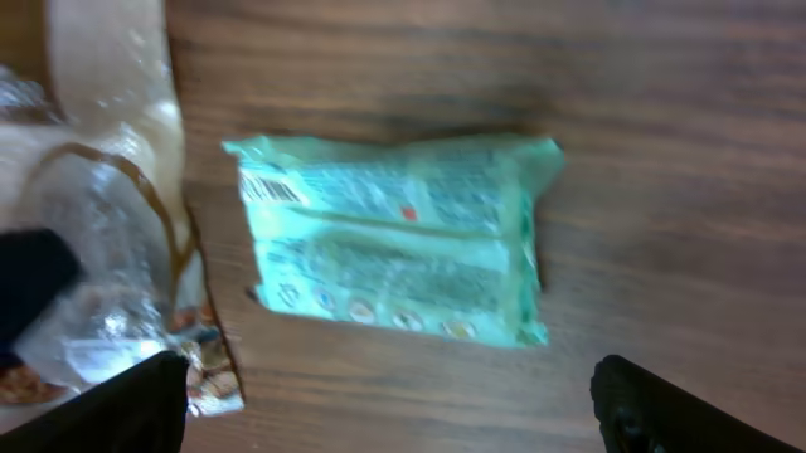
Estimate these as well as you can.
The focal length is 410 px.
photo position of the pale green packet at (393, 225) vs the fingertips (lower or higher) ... Higher.
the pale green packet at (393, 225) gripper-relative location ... Left by 0.002 m, up by 0.013 m, forward by 0.055 m.
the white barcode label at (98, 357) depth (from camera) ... 0.205 m.
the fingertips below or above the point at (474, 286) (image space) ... Below.
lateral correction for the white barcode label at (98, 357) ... Left.
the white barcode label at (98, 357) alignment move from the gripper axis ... Left by 0.153 m, down by 0.075 m.
